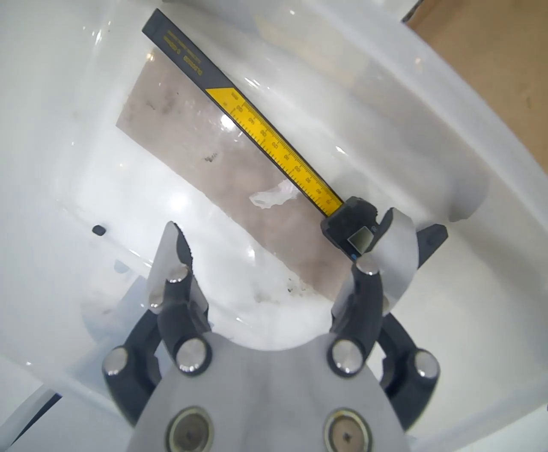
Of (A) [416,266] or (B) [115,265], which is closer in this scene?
(A) [416,266]

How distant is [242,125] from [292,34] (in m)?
0.057

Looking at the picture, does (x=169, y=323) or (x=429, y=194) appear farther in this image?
(x=429, y=194)

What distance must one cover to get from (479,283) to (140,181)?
0.279m

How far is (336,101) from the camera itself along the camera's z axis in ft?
0.397

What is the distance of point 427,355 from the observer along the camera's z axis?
0.067m

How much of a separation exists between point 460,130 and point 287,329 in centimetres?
20.2

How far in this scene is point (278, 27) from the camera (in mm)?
109

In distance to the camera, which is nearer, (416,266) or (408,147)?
(416,266)

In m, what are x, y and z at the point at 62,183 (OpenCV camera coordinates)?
(-0.174, -0.029, 0.157)

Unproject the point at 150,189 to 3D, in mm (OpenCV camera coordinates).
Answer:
(-94, -22, 153)

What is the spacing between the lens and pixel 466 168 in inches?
4.95

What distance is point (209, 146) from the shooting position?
0.449 feet

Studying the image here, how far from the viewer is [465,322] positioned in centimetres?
17.1

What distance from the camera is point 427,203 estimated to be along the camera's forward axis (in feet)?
0.443

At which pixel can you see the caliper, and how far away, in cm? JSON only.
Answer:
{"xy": [265, 133], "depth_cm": 12.3}

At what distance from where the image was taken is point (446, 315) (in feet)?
0.557

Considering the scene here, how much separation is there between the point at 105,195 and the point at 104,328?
6.37 inches
